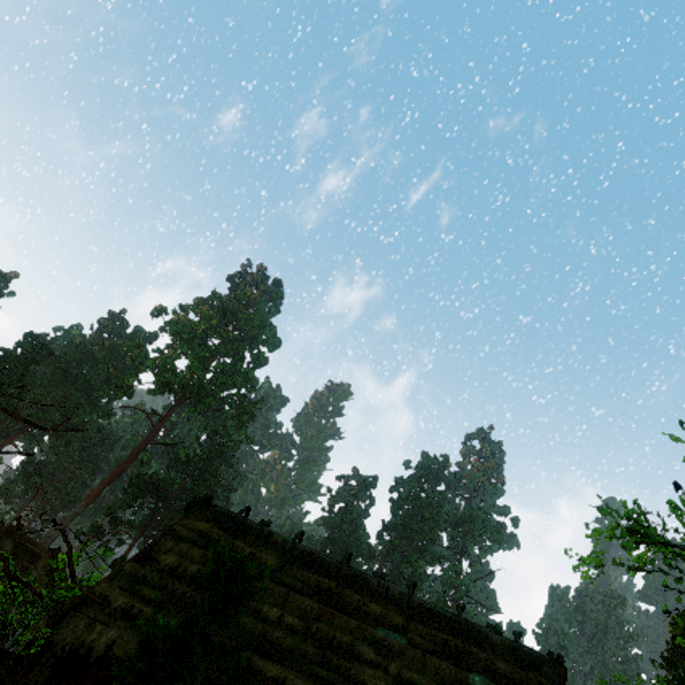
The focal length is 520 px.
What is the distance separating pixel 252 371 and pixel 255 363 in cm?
144

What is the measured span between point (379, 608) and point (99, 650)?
285 inches

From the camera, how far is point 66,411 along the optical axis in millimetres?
69447

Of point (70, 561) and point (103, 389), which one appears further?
point (103, 389)

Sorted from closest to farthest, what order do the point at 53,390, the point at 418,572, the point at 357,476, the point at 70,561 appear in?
1. the point at 70,561
2. the point at 418,572
3. the point at 53,390
4. the point at 357,476

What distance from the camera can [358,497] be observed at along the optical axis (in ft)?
252

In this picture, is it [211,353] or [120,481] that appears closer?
[211,353]

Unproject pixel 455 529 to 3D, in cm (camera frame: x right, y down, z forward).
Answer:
(1654, 2729, 7275)

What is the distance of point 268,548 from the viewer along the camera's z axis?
52.7 feet

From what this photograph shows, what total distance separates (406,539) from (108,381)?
149ft

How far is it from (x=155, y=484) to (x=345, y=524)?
26.6 metres

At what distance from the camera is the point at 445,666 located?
13.3 metres

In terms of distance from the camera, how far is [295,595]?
1409 centimetres

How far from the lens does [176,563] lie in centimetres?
1379

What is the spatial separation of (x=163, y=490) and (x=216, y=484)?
6142 millimetres

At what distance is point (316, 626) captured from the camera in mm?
13233

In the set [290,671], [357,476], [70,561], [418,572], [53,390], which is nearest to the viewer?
[70,561]

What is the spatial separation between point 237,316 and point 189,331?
828 centimetres

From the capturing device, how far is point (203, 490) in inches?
2711

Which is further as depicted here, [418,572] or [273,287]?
[273,287]

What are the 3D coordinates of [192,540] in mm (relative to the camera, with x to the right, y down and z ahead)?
(-4183, 5697, 15268)

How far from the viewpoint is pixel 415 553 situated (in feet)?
234

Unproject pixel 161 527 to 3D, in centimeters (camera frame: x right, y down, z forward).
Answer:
(-2185, 2307, 6659)
